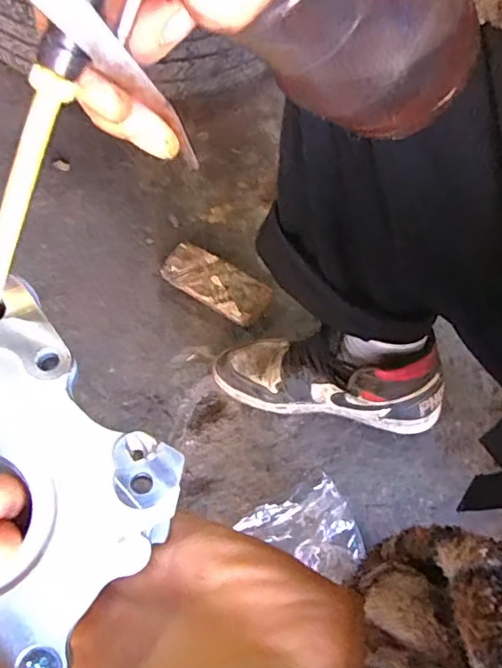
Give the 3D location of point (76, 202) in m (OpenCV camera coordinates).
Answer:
(-0.274, -0.196, 0.881)

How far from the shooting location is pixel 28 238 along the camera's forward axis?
0.796m

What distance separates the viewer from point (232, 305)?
775 millimetres

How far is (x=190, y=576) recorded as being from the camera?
16.9 cm

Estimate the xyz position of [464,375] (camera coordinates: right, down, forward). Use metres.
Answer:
(0.273, 0.062, 0.725)

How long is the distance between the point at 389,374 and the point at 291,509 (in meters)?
0.176

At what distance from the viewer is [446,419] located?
28.55 inches

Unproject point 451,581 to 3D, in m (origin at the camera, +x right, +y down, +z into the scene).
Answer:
(0.054, 0.069, 0.148)

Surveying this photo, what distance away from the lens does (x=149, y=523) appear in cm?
16.8

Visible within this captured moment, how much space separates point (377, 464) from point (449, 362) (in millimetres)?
177

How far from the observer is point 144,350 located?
768 mm

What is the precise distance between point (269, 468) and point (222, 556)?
527 mm

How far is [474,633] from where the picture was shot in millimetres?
133

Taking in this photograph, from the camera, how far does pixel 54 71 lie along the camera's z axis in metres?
0.149

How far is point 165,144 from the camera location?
0.181 metres
